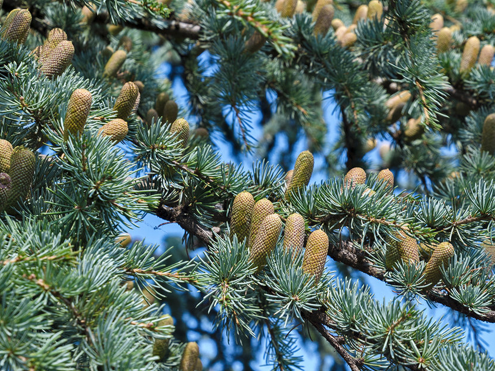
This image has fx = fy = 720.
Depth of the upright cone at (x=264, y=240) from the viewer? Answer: About 589 millimetres
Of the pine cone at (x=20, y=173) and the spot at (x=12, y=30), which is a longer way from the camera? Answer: The spot at (x=12, y=30)
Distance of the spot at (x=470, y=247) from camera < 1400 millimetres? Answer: Yes
